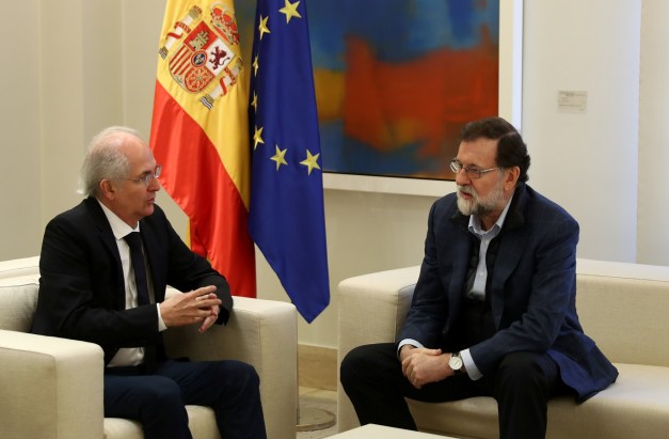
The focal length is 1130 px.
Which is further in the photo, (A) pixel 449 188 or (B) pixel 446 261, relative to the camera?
(A) pixel 449 188

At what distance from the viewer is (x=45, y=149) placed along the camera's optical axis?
575cm

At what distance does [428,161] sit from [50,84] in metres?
2.04

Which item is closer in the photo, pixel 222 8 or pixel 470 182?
pixel 470 182

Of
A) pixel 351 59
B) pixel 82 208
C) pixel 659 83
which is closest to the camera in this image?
pixel 82 208

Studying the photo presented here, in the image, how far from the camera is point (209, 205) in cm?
457

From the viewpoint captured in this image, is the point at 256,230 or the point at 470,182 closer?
the point at 470,182

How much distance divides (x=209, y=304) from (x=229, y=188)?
105cm

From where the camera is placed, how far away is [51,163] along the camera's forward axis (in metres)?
5.75

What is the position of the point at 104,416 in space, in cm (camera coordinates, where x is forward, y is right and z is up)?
(322, -66, -56)

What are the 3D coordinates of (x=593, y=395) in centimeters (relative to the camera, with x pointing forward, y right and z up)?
(341, 79, -53)

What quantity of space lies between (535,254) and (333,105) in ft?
6.21

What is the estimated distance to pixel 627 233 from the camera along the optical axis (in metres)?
4.52

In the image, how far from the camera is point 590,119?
14.9 ft

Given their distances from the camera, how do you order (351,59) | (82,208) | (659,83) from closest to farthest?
(82,208) → (659,83) → (351,59)

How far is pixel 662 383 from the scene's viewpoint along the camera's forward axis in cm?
356

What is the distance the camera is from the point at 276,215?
4465mm

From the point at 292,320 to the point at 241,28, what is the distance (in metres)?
2.08

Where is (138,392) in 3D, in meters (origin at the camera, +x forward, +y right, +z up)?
(3.25, -0.57, -0.50)

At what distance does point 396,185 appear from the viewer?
4988 millimetres

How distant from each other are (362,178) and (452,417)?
5.73 ft

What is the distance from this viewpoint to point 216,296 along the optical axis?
141 inches

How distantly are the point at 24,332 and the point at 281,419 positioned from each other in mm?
870
